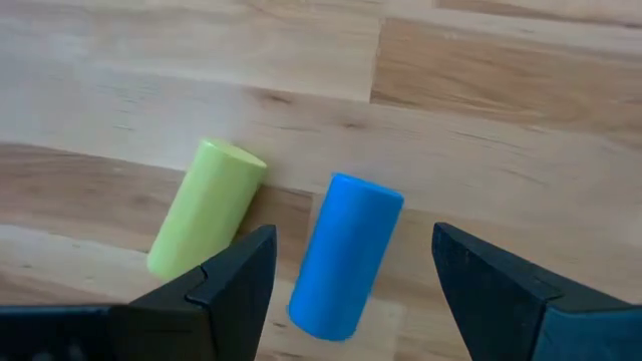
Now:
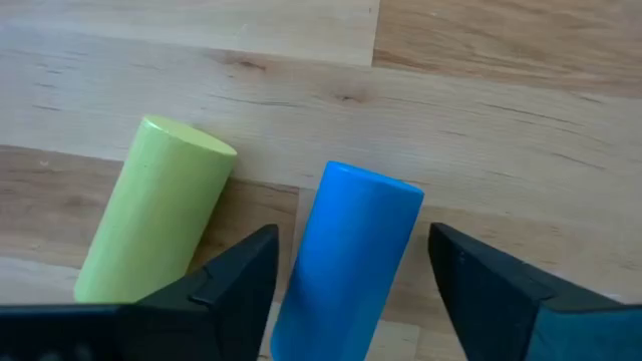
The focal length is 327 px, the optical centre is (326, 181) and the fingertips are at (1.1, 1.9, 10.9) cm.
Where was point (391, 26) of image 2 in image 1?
[384, 73]
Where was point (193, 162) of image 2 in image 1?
[235, 173]
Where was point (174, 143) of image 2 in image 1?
[223, 158]
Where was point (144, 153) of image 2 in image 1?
[201, 165]
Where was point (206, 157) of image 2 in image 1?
[245, 169]
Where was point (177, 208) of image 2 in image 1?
[223, 205]
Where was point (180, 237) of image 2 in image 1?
[224, 227]
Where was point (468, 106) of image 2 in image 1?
[442, 134]
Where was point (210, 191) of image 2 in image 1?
[246, 194]
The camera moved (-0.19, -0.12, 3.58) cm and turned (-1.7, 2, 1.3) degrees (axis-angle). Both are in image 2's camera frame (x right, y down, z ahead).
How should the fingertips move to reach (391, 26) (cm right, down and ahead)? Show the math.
Same point in image 1: (384, 73)
Lens distortion: small
With the camera's turn undone = (384, 73) rotated by (1.7, -2, -1.3) degrees = (370, 62)
Parallax in y = 62 − 26 = 36 px
Pixels from centre = 62 − 181 = -119 px
Depth = (focal length × move down − pixels from centre × move ahead) / parallax = (327 × (-0.12) − (-119) × 3.58) / 36 = (-39.24 − (-426.02)) / 36 = 386.78 / 36 = 10.7 cm
Right of the camera = (x − centre x) × depth / focal length = (391 − 326) × 10.7 / 327 = 2.1 cm
Down from the camera = (y − centre y) × depth / focal length = (26 − 181) × 10.7 / 327 = -5.1 cm
From the fingertips = (right, down, depth) − fingertips = (2.1, -5.1, 10.7) − (1.1, 1.9, 10.9) = (1.0, -7.0, -0.2) cm
Would the fingertips close on that exact spot? no
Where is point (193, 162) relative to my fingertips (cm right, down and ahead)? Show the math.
Same point in image 1: (235, 173)
Lens distortion: small
With the camera's turn undone = (235, 173) rotated by (1.7, -2, -1.3) degrees = (222, 165)
Parallax in x = 222 − 193 = 29 px
Pixels from centre = 222 − 326 = -104 px
Depth = (focal length × move right − pixels from centre × move ahead) / parallax = (327 × (-0.19) − (-104) × 3.58) / 29 = (-62.13 − (-372.32)) / 29 = 310.19 / 29 = 10.7 cm
Right of the camera = (x − centre x) × depth / focal length = (193 − 326) × 10.7 / 327 = -4.4 cm
Down from the camera = (y − centre y) × depth / focal length = (162 − 181) × 10.7 / 327 = -0.6 cm
From the fingertips = (right, down, depth) − fingertips = (-4.4, -0.6, 10.7) − (1.1, 1.9, 10.9) = (-5.5, -2.5, -0.2) cm
Would the fingertips close on that exact spot? no
